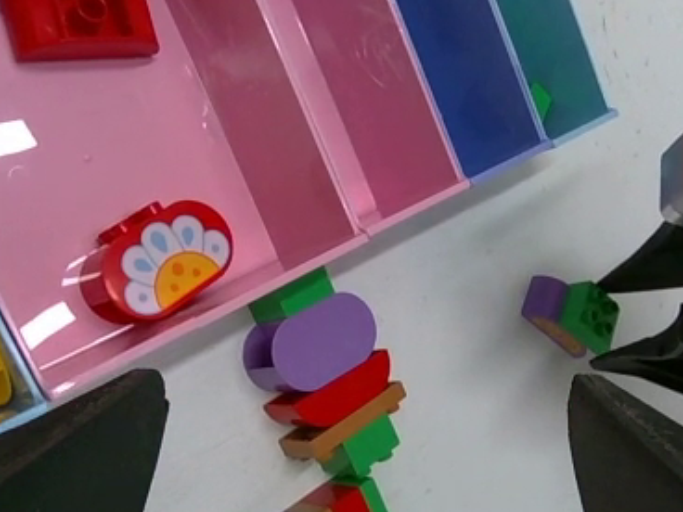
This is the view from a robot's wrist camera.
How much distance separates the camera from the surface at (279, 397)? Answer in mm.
367 millimetres.
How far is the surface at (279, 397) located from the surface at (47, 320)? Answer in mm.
115 millimetres.
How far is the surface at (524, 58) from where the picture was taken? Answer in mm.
493 millimetres.
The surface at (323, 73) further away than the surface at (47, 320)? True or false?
True.
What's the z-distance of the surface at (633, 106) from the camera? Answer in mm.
607 millimetres.
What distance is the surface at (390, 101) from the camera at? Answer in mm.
391 millimetres.
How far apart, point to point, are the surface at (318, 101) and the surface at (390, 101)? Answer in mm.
48 millimetres.
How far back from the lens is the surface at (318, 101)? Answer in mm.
419 millimetres.
